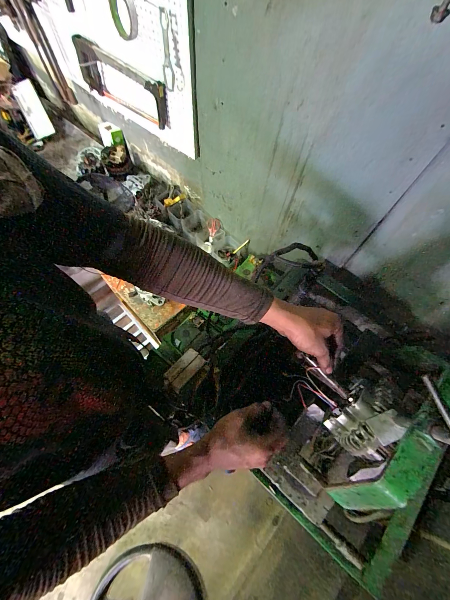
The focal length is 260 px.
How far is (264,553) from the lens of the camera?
1.055 meters

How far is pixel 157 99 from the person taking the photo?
2.493ft

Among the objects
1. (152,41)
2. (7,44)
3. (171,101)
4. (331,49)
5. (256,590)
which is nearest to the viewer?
(331,49)

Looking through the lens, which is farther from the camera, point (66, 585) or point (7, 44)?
point (7, 44)

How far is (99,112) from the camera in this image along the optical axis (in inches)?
44.96

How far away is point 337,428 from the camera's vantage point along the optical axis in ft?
1.504

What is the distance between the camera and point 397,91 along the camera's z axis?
437 millimetres

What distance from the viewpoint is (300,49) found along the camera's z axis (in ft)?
1.619

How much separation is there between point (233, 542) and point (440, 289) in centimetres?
124.0

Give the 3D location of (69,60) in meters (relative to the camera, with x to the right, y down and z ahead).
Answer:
(-0.561, -0.867, 0.935)

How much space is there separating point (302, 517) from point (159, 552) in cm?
92.4

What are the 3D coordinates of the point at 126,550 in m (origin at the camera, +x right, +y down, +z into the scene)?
(-0.406, 1.030, 1.064)

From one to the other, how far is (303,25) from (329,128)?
0.176 meters

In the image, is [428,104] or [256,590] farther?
[256,590]

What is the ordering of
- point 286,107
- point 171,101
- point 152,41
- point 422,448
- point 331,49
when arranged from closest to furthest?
point 422,448 → point 331,49 → point 286,107 → point 152,41 → point 171,101

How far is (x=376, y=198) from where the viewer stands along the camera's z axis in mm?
567

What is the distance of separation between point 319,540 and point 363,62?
0.884 meters

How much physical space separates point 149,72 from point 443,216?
2.690 feet

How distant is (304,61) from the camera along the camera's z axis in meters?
0.499

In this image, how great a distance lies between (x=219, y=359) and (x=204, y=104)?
683mm

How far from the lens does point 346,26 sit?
0.434 m

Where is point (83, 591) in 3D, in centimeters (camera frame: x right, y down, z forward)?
(-55.1, 113.8, 100.7)

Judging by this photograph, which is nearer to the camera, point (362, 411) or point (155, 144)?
point (362, 411)
